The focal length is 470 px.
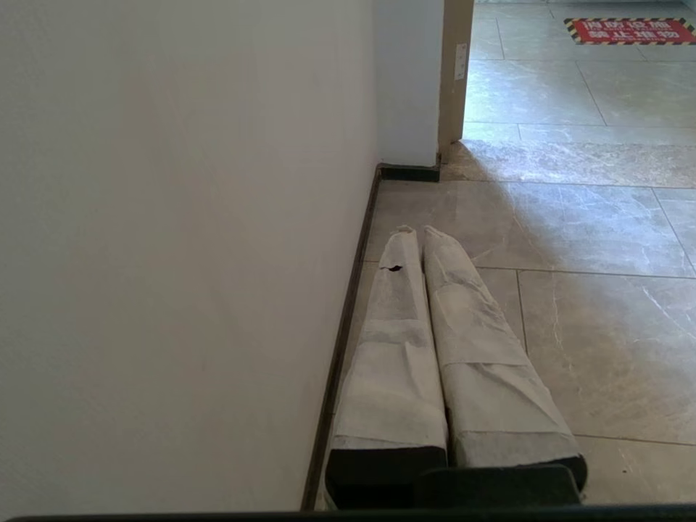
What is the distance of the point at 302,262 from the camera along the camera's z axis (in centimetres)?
66.9

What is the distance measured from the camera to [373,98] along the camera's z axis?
1201mm

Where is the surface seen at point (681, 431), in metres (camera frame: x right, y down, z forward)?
(0.570, 0.292, 0.768)

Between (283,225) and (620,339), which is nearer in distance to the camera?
(283,225)

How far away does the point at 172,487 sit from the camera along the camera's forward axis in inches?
13.72

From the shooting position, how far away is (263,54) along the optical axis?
48.4cm

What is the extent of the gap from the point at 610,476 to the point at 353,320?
21.58 inches

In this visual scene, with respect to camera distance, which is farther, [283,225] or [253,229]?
[283,225]

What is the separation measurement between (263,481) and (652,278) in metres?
0.951

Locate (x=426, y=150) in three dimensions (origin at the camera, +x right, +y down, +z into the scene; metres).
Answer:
(0.223, -0.312, 1.335)

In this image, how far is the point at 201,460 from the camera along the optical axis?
0.390 m

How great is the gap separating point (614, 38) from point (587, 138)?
1054 mm

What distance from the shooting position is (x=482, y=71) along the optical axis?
198.6cm

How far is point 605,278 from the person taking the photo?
104.4cm

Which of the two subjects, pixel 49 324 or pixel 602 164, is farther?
pixel 602 164

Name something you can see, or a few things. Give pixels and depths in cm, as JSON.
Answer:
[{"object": "baseboard", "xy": [349, 305], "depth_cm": 101.2}]

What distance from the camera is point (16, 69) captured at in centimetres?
21.2

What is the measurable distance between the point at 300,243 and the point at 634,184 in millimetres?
1114
